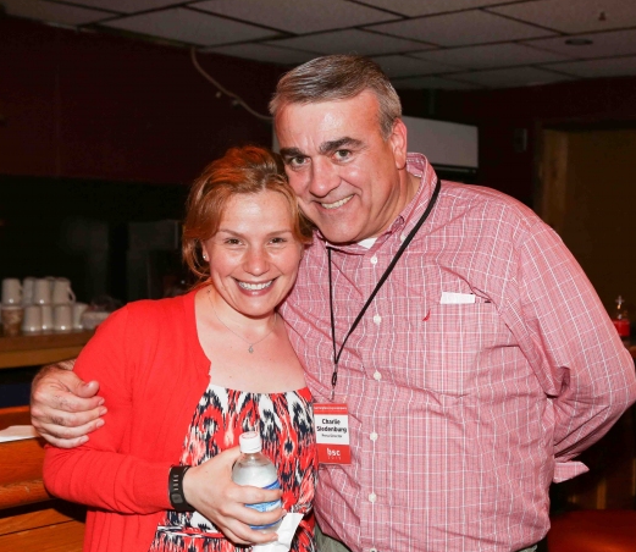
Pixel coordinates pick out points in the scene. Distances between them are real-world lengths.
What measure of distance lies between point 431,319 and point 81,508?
38.6 inches

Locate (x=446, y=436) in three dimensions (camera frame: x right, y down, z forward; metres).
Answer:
(0.26, 0.32, 1.69)

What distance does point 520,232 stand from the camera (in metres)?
1.75

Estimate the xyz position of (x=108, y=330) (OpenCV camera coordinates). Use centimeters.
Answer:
(-41, 11, 167)

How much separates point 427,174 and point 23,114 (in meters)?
4.74

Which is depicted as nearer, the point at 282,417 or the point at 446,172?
the point at 282,417

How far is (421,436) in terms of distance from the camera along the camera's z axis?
170cm

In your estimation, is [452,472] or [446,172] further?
[446,172]

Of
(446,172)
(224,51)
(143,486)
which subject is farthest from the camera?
(446,172)

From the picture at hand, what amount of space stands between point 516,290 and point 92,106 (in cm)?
523

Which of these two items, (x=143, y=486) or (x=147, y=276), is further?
(x=147, y=276)

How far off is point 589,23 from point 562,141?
3312 millimetres

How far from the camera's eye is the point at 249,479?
4.72ft

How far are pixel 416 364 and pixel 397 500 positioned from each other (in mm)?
275

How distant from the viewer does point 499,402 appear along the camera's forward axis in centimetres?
173

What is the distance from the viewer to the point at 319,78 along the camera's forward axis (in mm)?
1742

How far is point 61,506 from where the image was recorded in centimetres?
202

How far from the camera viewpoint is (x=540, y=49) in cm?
656

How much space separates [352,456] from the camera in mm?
1757

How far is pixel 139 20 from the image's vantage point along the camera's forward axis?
18.8 feet

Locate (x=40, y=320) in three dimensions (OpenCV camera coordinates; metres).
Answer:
(-1.77, 0.28, 5.44)

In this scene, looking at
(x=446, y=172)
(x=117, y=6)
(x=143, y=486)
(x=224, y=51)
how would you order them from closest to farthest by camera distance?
(x=143, y=486)
(x=117, y=6)
(x=224, y=51)
(x=446, y=172)

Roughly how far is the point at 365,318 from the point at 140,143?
5.20 m
